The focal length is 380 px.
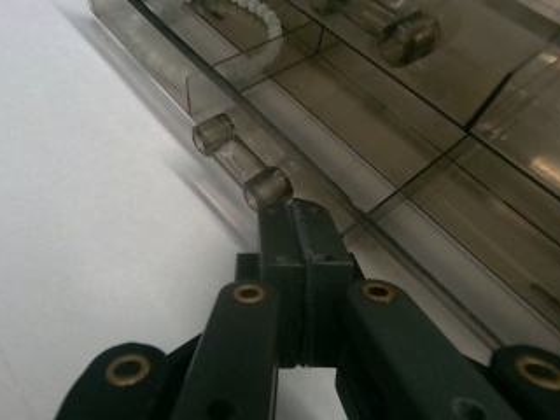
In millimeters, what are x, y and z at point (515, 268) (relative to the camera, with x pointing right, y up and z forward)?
(72, -18, 121)

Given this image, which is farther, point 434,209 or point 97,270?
point 434,209

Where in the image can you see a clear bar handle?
(238, 161)

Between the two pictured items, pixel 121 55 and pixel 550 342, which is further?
pixel 121 55

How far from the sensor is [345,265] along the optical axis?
2.90 inches

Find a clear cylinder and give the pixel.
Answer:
(399, 30)

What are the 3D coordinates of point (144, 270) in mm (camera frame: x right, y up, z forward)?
(-40, -18, 110)

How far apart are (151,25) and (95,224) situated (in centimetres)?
10.0

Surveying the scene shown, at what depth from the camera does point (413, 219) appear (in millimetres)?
129

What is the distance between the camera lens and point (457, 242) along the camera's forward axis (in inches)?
4.94

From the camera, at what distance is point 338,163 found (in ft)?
0.45

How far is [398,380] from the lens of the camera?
0.170 ft

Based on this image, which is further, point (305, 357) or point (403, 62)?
point (403, 62)

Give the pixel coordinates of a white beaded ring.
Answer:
[256,27]

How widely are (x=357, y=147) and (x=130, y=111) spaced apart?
8.6 cm

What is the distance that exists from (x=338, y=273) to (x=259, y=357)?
0.03m

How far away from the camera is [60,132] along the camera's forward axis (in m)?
0.13

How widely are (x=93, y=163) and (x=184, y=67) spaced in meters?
0.06

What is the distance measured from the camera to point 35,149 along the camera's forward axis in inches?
4.98

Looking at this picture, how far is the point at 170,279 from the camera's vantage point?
109mm
